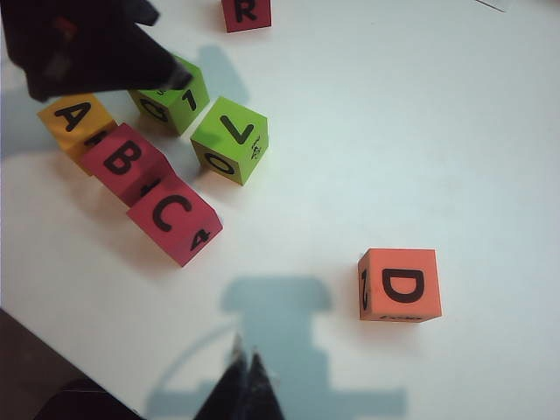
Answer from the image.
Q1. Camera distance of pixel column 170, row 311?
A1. Roughly 34.2 centimeters.

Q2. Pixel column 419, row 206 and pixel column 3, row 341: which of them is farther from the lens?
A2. Pixel column 3, row 341.

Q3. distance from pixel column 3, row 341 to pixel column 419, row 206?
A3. Roughly 117.1 centimeters.

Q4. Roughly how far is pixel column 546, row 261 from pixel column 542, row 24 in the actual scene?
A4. Roughly 28.2 centimeters.

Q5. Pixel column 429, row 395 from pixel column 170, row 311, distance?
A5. Roughly 22.3 centimeters.

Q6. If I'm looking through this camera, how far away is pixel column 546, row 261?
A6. Roughly 35.8 centimeters.

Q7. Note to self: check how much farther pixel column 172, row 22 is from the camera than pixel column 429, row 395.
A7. Roughly 13.5 centimeters.

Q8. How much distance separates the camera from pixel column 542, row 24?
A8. Roughly 45.5 centimeters.

